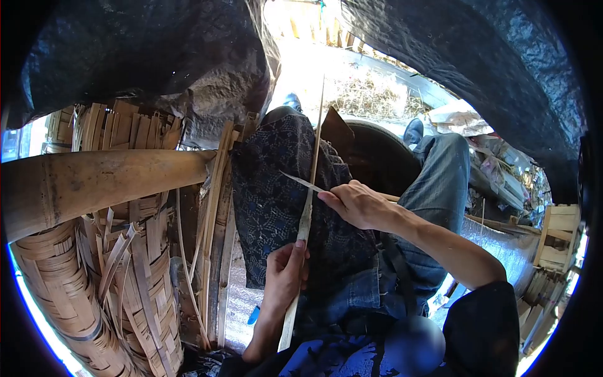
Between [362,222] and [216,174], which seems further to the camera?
[216,174]

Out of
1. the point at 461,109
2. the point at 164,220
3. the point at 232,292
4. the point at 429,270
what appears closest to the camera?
the point at 429,270

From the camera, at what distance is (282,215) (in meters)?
0.326

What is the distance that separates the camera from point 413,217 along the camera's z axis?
26.6 cm

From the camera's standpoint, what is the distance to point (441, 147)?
0.383 meters

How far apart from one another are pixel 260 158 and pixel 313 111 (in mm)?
666

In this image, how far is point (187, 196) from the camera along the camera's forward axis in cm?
52.2

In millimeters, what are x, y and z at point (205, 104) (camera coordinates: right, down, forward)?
(-330, -272, 599)

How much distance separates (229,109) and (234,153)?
1.064 ft

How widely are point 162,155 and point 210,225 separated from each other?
256mm

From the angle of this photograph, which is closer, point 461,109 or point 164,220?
point 164,220

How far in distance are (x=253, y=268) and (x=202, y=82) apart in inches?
22.58

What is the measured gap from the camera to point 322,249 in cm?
31.0

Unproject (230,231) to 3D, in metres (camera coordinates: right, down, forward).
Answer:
(-0.176, 0.134, 0.469)

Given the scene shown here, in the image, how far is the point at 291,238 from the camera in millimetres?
319

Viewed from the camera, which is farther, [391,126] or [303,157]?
[391,126]

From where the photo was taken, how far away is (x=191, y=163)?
13.59 inches

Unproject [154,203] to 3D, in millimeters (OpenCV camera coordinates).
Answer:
(-312, 49, 332)

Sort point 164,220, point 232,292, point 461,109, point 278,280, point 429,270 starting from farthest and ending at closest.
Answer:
1. point 461,109
2. point 232,292
3. point 164,220
4. point 429,270
5. point 278,280

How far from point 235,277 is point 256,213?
0.289 m

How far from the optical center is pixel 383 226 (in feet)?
0.900

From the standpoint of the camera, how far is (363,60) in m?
0.883

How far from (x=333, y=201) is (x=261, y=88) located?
0.398 metres
